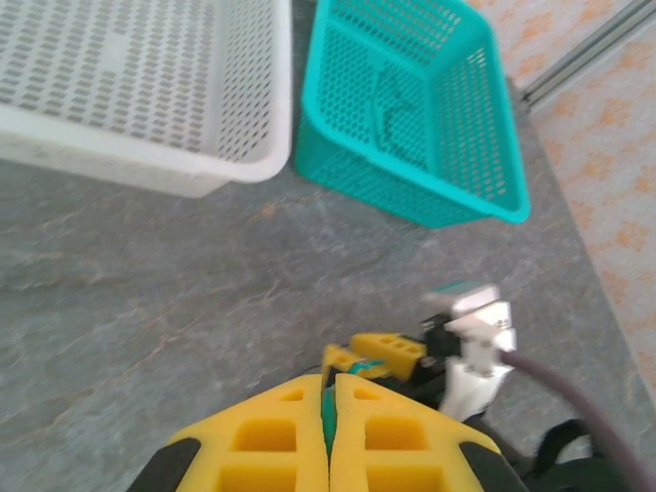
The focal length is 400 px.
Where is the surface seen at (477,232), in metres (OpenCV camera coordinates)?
(0.204, -0.020, 0.533)

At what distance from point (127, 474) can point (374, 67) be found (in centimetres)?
54.0

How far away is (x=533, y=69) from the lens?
30.67 inches

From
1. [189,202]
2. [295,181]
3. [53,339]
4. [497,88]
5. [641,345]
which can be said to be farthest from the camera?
[641,345]

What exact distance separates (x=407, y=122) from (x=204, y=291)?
0.369m

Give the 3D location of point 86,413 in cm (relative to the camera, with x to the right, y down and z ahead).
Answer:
(-15.4, 10.8, 26.0)

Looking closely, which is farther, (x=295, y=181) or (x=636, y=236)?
(x=636, y=236)

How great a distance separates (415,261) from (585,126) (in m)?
0.545

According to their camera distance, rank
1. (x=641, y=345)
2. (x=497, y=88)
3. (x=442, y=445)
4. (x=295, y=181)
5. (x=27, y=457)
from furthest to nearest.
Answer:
1. (x=641, y=345)
2. (x=497, y=88)
3. (x=295, y=181)
4. (x=27, y=457)
5. (x=442, y=445)

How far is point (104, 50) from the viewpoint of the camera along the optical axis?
14.34 inches

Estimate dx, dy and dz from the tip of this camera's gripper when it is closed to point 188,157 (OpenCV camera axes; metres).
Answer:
(-0.085, -0.090, 0.155)

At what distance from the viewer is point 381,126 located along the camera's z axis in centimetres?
51.8

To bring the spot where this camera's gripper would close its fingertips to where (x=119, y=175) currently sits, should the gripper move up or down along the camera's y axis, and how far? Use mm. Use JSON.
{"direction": "up", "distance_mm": 88}

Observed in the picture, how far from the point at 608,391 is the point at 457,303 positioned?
19.30 inches

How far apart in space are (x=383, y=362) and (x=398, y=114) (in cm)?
37.3

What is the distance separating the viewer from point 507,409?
0.436 m

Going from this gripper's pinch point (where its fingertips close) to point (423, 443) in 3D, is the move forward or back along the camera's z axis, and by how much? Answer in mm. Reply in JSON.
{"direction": "back", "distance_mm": 28}

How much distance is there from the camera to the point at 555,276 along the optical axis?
0.581 meters

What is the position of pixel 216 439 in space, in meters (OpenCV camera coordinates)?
(-0.017, 0.031, 0.064)

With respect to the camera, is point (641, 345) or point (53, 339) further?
point (641, 345)

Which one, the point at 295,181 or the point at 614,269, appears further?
the point at 614,269

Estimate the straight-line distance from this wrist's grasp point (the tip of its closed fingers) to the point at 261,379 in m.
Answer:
0.245

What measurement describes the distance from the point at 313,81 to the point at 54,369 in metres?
0.283

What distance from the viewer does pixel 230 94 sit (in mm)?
380

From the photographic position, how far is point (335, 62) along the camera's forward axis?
525 mm

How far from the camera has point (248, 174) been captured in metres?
0.266

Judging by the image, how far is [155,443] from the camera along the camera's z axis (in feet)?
0.890
